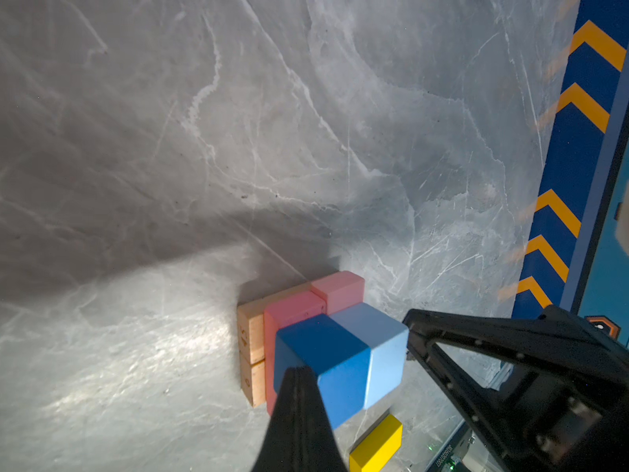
Operator: What's the depth to the light-blue cube near column 378, row 341?
A) 5.7 centimeters
B) 12.1 centimeters
Robot: B
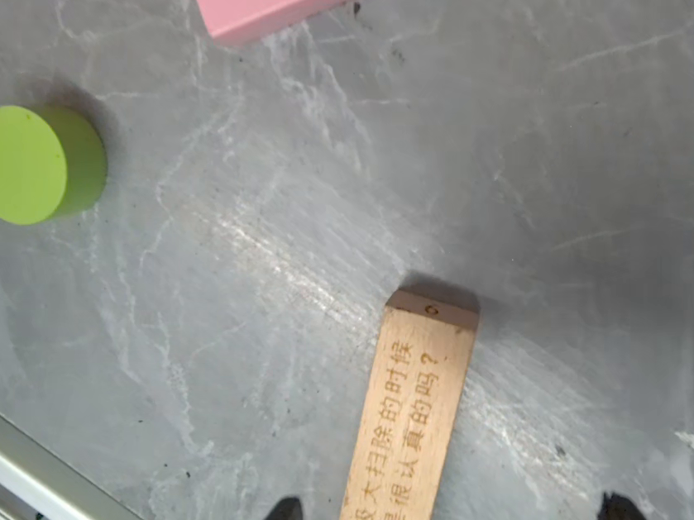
Operator: What's the depth to the spot at column 294, row 438?
A) 39.1 centimeters
B) 18.0 centimeters
C) 8.3 centimeters
Robot: B
